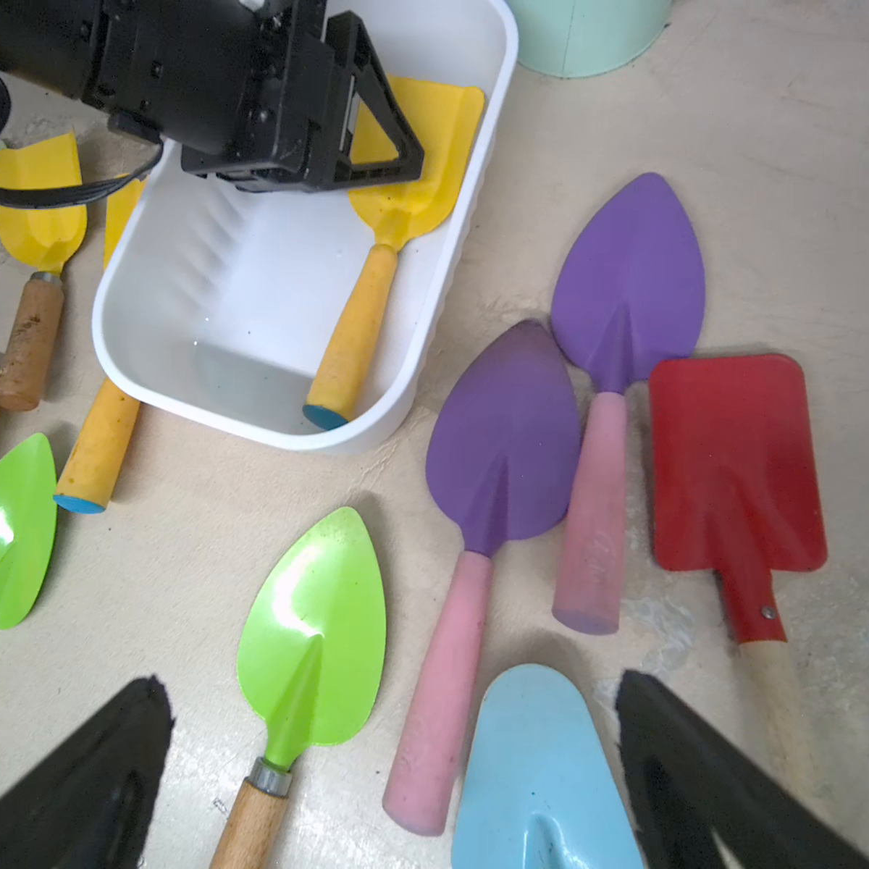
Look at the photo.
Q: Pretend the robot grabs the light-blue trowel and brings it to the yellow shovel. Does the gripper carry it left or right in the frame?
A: left
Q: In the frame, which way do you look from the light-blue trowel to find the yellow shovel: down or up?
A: up
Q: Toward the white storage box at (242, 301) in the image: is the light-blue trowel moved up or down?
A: up
